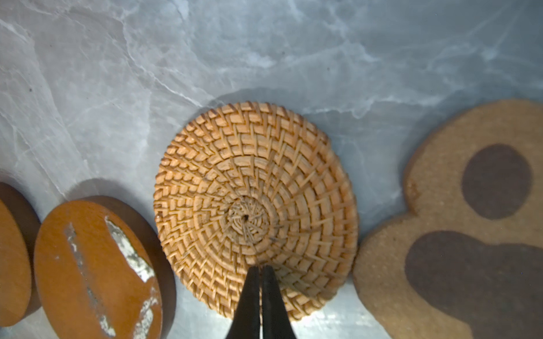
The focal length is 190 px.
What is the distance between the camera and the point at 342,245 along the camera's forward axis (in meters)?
0.087

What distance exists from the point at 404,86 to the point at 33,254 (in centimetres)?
25.1

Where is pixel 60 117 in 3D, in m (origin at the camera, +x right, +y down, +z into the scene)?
(-0.145, -0.033, 0.127)

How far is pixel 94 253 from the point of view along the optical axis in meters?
0.116

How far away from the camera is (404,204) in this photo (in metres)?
0.086

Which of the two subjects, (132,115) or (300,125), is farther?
(132,115)

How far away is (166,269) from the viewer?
11.5 cm

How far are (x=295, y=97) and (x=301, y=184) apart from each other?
0.038 m

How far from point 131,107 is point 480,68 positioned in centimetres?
16.6

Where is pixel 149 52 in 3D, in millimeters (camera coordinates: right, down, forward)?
(-70, -62, 106)

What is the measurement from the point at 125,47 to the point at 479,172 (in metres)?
0.180

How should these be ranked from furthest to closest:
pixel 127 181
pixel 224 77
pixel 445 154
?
pixel 127 181 → pixel 224 77 → pixel 445 154

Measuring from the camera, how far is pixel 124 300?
114mm

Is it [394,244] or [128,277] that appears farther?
[128,277]

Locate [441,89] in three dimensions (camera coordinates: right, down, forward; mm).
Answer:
(67, -30, 79)

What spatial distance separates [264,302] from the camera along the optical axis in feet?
0.235

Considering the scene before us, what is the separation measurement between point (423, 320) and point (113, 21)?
21.2 cm

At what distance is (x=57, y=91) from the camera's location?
0.410 ft

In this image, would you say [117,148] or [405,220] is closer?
[405,220]

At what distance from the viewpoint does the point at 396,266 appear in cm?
8.5

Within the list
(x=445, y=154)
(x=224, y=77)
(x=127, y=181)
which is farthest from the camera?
(x=127, y=181)

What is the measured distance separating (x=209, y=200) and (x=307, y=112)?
0.208 feet

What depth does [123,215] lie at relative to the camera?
0.112 m
